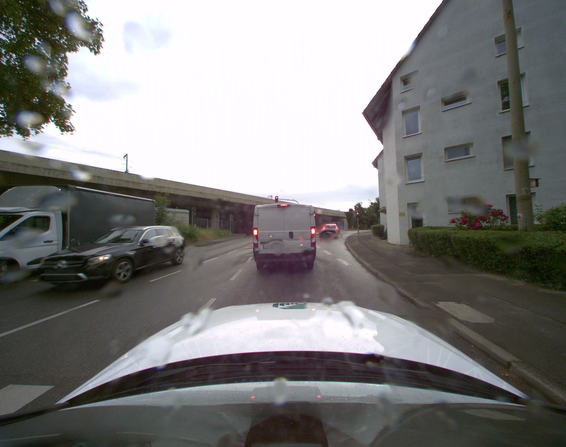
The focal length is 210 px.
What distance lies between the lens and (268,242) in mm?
6753

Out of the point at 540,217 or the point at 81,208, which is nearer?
the point at 540,217

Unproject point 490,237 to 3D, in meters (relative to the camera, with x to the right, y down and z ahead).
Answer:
(5.10, 0.37, 5.31)

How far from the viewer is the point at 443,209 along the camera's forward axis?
11.1 m

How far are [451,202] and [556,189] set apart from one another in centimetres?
351

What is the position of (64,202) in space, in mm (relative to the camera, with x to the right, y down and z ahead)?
(-8332, -733, 7915)

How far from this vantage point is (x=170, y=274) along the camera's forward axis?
22.9ft

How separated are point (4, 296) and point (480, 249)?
13666mm

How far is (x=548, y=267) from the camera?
13.7 feet

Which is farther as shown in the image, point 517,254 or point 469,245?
point 469,245

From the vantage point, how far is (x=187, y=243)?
9.52 meters

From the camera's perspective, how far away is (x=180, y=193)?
2960 centimetres

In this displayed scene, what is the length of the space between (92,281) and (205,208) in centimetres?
3363

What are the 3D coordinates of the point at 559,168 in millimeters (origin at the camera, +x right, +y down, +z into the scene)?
(11391, -2222, 8840)

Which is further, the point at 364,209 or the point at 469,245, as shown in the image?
the point at 364,209

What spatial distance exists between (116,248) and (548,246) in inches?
400

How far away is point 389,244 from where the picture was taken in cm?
1316

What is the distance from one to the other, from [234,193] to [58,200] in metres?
29.1

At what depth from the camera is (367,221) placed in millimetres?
78829

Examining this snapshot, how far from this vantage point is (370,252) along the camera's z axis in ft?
33.3

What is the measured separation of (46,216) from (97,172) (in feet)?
66.0

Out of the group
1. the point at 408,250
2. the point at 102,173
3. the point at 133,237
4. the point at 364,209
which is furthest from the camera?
the point at 364,209

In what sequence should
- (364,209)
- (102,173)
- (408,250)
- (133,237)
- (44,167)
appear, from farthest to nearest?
(364,209) → (102,173) → (44,167) → (408,250) → (133,237)
